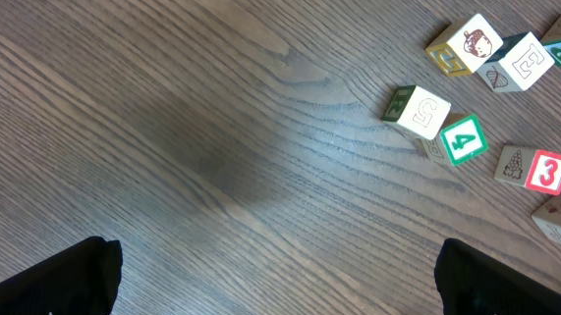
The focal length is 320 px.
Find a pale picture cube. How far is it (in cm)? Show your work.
Position in the image: (517, 65)
Opposite edges: (499, 49), (533, 83)
Size in pixels = sqrt((533 - 499)^2 + (83 - 49)^2) = 48 px
Actual size ≈ 3.4 cm
Depth = focal length * actual size / size in pixels = 320 * 3.4 / 48 = 22.7 cm
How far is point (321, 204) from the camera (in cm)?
26.0
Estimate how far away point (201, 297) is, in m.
0.263
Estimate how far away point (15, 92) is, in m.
0.237
